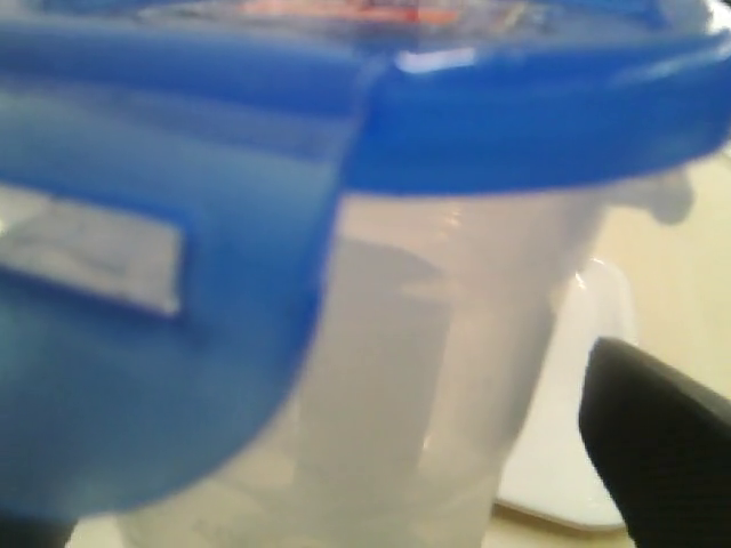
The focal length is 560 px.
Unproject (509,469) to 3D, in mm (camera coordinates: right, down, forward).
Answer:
(56, 84, 215)

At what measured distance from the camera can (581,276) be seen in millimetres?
333

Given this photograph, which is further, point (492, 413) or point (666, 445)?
point (492, 413)

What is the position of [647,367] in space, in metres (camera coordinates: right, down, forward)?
(0.045, 0.019, 0.090)

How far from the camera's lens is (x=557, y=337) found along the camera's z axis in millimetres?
284

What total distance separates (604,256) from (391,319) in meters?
0.161

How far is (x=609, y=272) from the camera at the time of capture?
0.338 meters

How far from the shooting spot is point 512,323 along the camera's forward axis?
0.293 m

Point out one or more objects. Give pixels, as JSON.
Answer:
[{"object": "lid", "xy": [515, 115]}]

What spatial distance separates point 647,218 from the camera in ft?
1.336

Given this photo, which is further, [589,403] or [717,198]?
[717,198]

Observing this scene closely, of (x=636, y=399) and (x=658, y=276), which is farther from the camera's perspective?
(x=658, y=276)

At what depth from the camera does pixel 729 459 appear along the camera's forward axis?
0.075 metres

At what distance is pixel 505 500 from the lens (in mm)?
202

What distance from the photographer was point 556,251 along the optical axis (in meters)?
0.356

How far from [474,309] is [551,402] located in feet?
0.221

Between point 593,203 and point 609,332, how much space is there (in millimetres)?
163
